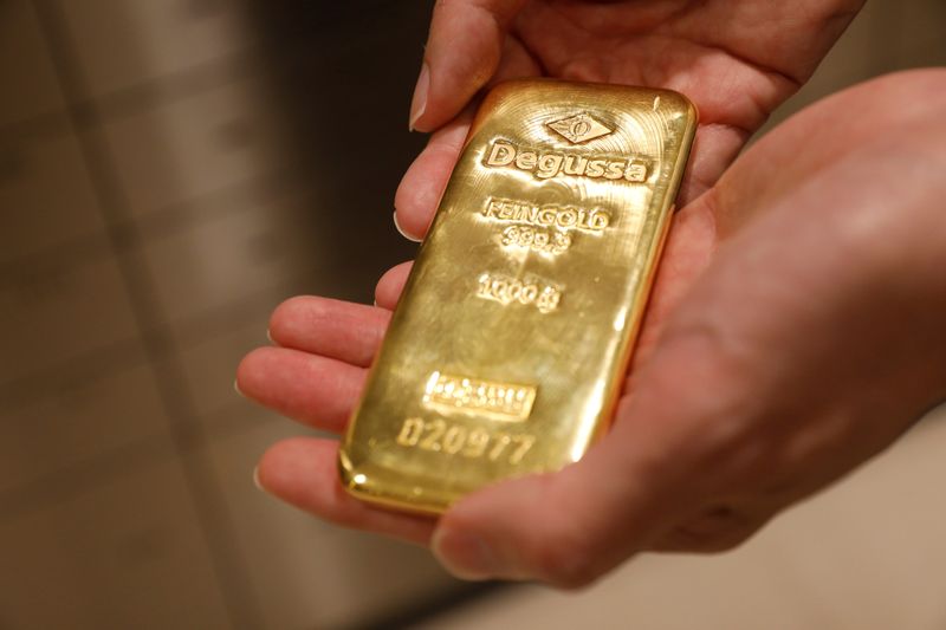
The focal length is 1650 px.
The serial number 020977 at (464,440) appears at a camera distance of 0.346 m.
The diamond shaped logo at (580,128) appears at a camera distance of 0.408 m.
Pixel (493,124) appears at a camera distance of 0.416 m.
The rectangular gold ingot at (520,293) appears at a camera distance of 0.372 m.
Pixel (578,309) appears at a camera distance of 0.367 m.
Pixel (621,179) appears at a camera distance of 0.395 m.
